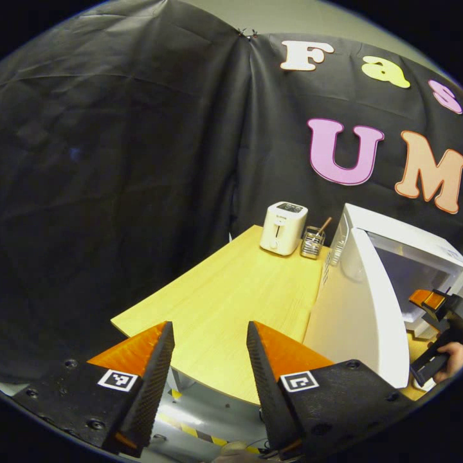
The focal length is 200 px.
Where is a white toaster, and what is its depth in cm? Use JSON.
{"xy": [283, 227], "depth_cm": 64.3}
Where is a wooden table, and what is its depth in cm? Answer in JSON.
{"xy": [226, 301], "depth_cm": 43.6}
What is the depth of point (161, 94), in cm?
48.1
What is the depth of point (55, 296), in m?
0.407
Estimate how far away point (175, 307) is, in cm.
39.9
